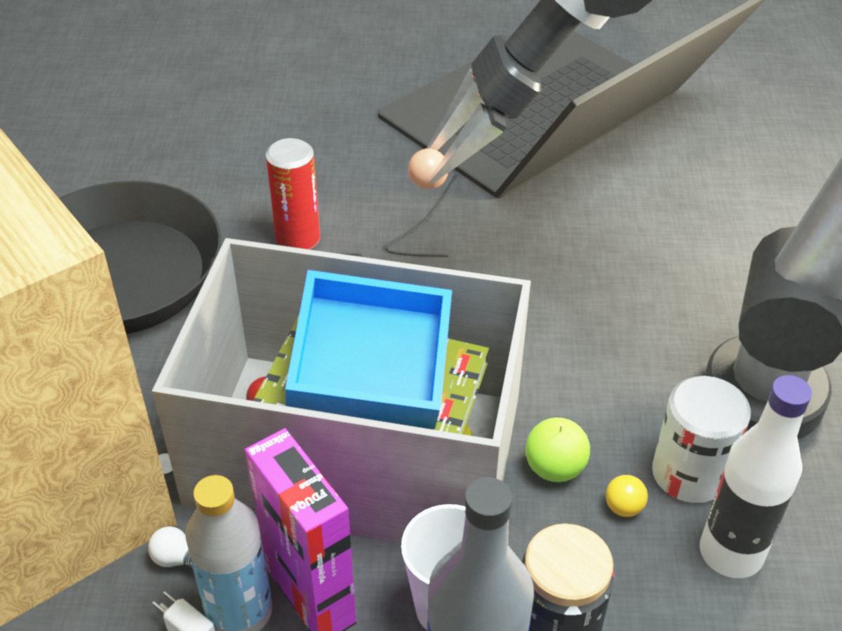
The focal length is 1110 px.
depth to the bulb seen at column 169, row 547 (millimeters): 1003
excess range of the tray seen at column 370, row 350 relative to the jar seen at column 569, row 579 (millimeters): 153
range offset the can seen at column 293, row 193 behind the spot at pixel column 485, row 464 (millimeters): 324
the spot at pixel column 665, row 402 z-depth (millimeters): 1168
